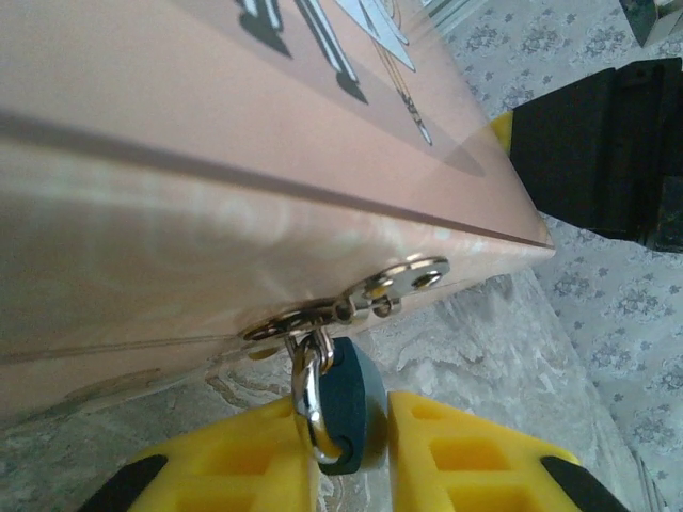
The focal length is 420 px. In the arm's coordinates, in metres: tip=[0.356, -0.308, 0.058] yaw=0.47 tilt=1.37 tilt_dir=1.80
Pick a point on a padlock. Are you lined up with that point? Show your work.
Padlock: pixel (356, 396)
Where the gripper would land if lowered vertically: (237, 458)
Offset right in the image ≈ -0.008 m, ignoring height (the point only appears right of the landing spot because of the viewpoint)
Offset up in the image ≈ -0.002 m
Image right, in the arm's axes = (cos(yaw), sin(yaw)) = (cos(0.47), sin(0.47)) = (0.892, 0.453)
Image up, in the arm's axes = (-sin(yaw), cos(yaw)) = (-0.453, 0.892)
Move = offset right · image right + offset up · image up = -0.008 · (0.892, 0.453) + (-0.002) · (-0.453, 0.892) = (-0.006, -0.005) m
Goal = tip + move = (0.356, -0.308) + (-0.006, -0.005) = (0.350, -0.313) m
Distance to move = √((-0.006)² + (-0.005)²) = 0.008 m
Lined up (within 0.02 m)? 0.008 < 0.02, so yes
